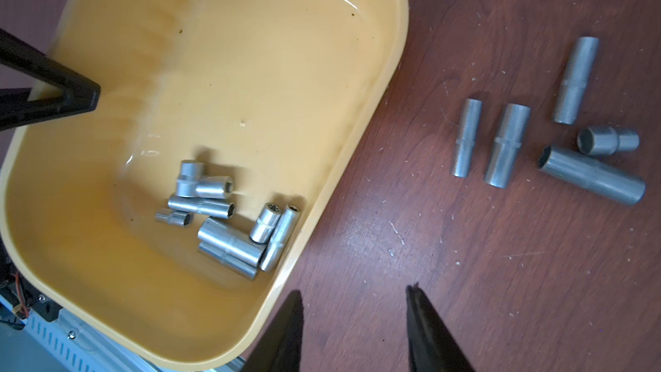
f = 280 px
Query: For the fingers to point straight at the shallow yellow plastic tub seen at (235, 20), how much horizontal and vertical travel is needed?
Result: 0.099 m left, 0.076 m up
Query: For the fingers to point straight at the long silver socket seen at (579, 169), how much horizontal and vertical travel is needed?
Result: 0.119 m right, 0.011 m up
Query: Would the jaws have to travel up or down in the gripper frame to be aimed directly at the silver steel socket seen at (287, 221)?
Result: down
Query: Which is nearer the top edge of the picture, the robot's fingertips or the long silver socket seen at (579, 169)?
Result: the long silver socket seen at (579, 169)
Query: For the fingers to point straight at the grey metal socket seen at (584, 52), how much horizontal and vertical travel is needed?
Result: 0.121 m right, 0.064 m up
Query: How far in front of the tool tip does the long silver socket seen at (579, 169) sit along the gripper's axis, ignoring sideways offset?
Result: 0.071 m
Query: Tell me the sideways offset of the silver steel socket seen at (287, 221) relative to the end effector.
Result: 0.056 m left
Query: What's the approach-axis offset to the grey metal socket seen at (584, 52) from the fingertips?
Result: 0.096 m
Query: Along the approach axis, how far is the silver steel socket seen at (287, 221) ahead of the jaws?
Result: 0.102 m
